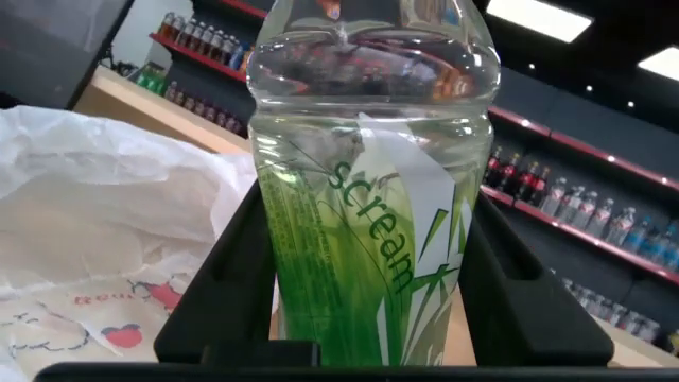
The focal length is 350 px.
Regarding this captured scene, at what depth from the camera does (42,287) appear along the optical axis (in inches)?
13.27

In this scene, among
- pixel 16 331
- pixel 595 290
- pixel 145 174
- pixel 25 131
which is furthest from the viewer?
pixel 595 290

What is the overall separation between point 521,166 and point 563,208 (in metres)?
0.291

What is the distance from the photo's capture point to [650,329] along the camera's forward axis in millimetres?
1594

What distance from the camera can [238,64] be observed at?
79.02 inches

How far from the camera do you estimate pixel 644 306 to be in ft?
5.736

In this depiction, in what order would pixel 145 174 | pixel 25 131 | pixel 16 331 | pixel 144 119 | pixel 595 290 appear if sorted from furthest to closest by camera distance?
pixel 595 290 → pixel 144 119 → pixel 145 174 → pixel 25 131 → pixel 16 331

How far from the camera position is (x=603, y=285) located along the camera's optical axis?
5.899 ft

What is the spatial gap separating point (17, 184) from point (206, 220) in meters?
0.188

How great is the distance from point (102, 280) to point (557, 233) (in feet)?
6.704

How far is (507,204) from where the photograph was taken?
5.826ft

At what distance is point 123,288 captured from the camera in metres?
0.394

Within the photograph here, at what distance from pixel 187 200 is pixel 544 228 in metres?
1.936

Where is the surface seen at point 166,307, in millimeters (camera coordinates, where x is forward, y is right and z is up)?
(391, -196, -134)

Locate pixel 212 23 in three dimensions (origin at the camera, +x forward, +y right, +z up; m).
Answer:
(2.152, -0.783, 1.037)

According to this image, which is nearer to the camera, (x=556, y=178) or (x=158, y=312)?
(x=158, y=312)

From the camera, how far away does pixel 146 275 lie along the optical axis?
1.414 feet

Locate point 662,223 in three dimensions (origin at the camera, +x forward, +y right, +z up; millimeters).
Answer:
(1735, 1640, -170)

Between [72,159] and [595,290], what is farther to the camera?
[595,290]

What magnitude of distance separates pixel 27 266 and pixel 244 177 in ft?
0.746

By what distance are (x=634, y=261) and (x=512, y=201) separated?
23.51 inches

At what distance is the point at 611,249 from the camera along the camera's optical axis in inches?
64.56

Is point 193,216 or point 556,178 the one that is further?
point 556,178
